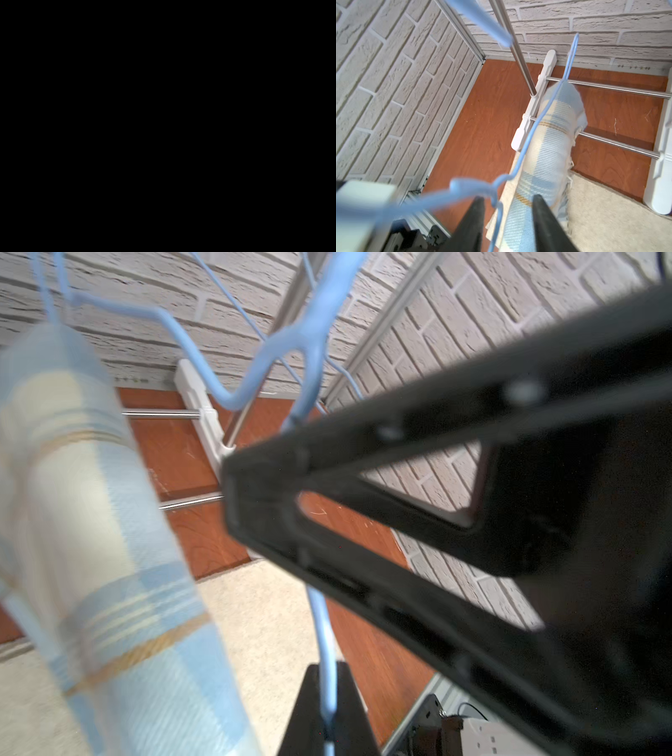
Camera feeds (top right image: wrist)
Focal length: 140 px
Along the gripper's pointing direction, would the scarf near <551, 135> lie beyond a 20 cm advance?
=> Nope.
How far do I shift left or right to line up with the scarf near <551, 135>? Answer in a sentence.
=> The arm's lateral step to align the jaws with the scarf near <551, 135> is 6.8 cm to the right.
